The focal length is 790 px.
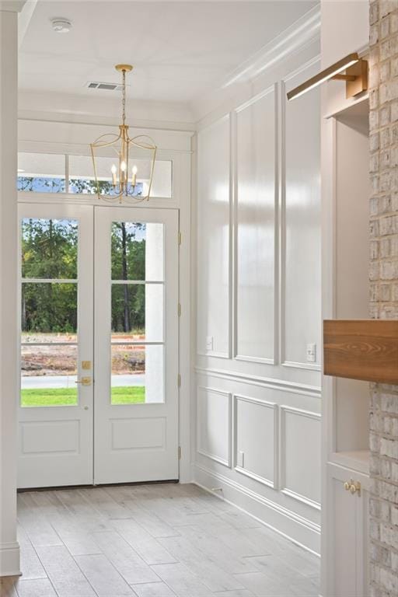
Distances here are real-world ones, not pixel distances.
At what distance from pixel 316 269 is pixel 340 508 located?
1593mm

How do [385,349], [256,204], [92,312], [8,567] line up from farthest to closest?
1. [92,312]
2. [256,204]
3. [8,567]
4. [385,349]

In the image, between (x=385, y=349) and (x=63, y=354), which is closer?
(x=385, y=349)

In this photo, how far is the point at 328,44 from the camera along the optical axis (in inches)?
136

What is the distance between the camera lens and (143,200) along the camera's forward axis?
647 cm

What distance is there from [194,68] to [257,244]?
1.31 metres

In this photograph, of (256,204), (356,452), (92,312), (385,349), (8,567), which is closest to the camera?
(385,349)

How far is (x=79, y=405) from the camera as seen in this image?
6.28m

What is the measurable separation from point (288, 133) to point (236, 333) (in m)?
1.52

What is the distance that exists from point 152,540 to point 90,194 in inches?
111

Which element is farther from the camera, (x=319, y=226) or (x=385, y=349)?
(x=319, y=226)

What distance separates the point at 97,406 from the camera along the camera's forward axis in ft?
20.8

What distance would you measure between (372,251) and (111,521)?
3.00m

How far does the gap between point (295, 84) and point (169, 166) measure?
197 cm

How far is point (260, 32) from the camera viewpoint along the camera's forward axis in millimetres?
4734

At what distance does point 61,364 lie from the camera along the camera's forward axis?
20.5ft

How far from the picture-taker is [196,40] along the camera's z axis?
4898mm

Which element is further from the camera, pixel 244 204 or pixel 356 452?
pixel 244 204

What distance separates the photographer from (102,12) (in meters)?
4.47

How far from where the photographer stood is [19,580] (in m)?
4.05

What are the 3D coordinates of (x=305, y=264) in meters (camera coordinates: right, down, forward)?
(0.62, -0.20, 4.68)

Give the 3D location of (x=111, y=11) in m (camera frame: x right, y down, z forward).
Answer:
(-0.49, -1.61, 4.45)

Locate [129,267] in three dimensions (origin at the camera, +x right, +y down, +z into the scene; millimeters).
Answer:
(-564, -249, 6445)
